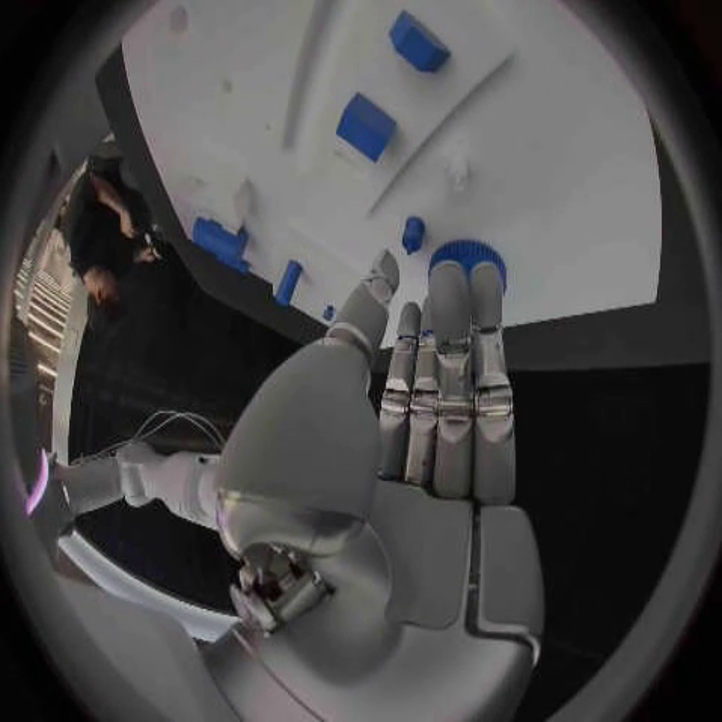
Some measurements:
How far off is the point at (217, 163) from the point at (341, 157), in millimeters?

108 millimeters or so.

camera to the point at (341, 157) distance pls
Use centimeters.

Looks like 9.5 centimeters.

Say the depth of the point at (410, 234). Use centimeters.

It's 11.9 centimeters away.

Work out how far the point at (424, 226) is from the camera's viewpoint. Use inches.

I'd estimate 4.8 inches.

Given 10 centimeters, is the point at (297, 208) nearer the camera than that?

No

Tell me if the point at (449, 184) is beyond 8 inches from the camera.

No

